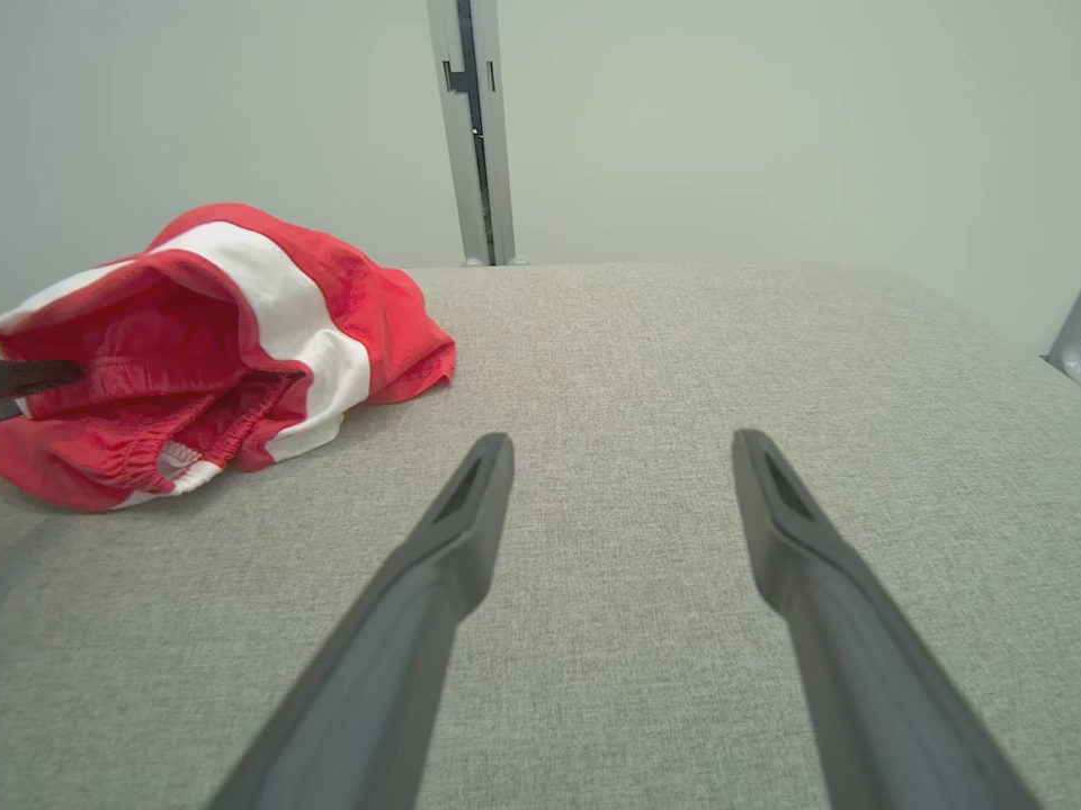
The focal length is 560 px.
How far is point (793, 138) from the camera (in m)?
0.785
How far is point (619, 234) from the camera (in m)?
0.854
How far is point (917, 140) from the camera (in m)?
0.789
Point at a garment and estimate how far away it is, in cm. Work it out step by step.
Location: (220, 336)
Edges: (142, 252), (252, 470)
Size in pixels = √((252 − 142)² + (470 − 252)²) = 244 px
True size ≈ 10.2 cm
Distance = focal length × true size / size in pixels = 560 × 10.2 / 244 = 23.4 cm
